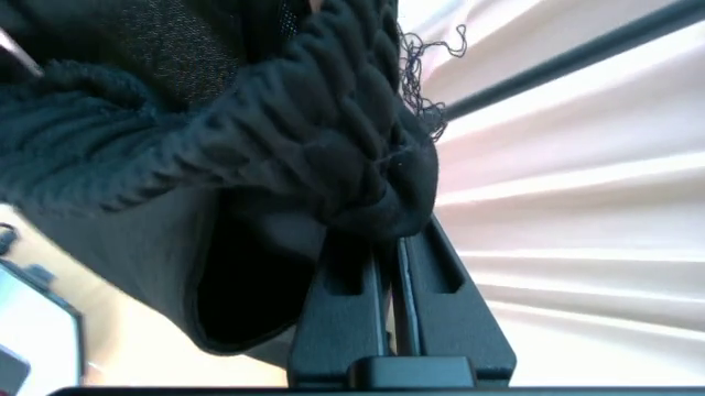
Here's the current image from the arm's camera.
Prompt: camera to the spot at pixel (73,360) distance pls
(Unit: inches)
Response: I'd estimate 27.6 inches.

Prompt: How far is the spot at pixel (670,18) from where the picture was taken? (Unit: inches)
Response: 10.2 inches, roughly.

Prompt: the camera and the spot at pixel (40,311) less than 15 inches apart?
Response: No.

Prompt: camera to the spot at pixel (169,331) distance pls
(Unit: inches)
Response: 40.1 inches, roughly.

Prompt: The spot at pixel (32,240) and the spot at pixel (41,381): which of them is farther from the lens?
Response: It would be the spot at pixel (32,240).

